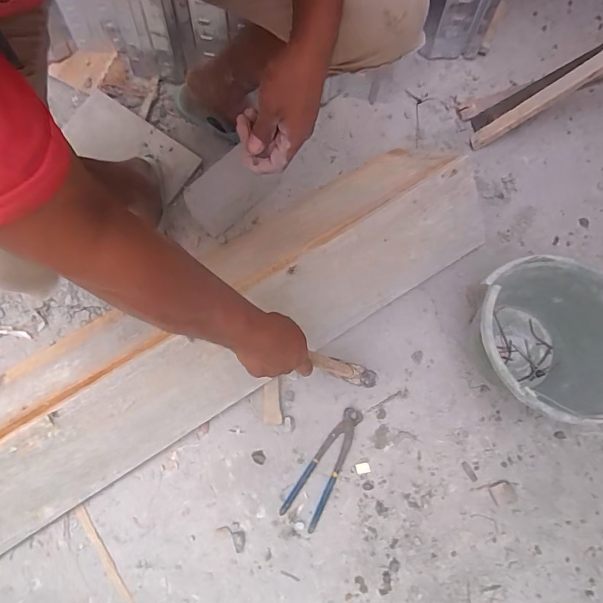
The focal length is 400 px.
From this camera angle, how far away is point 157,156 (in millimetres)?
837

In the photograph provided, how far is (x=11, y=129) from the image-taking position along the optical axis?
0.216 meters

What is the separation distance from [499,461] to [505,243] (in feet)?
1.354

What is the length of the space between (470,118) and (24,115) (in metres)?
0.884

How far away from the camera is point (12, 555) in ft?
2.134

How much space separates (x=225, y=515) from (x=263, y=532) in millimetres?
73

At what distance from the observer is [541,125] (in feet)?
2.996

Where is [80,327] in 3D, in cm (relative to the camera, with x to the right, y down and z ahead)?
(-42.8, 5.0, 75.1)

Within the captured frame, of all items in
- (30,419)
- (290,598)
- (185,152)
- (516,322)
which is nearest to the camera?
(30,419)

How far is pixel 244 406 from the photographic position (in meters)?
0.726

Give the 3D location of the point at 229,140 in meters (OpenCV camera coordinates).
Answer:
(-0.155, -0.343, 0.848)

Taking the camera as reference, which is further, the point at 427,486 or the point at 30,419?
the point at 427,486

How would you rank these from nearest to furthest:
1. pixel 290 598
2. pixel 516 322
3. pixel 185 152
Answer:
pixel 290 598 → pixel 516 322 → pixel 185 152

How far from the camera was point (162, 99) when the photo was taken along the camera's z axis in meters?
0.887

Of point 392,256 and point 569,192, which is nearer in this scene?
point 392,256

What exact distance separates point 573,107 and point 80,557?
1308 millimetres

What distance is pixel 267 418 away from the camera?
28.41 inches

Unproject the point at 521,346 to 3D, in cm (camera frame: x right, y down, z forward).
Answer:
(40.5, 8.4, 75.6)

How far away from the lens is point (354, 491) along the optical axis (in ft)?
2.301

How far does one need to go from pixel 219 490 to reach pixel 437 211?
630 millimetres

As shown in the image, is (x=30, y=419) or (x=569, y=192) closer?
(x=30, y=419)

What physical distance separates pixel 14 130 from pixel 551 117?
40.67 inches

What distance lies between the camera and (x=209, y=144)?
33.81 inches
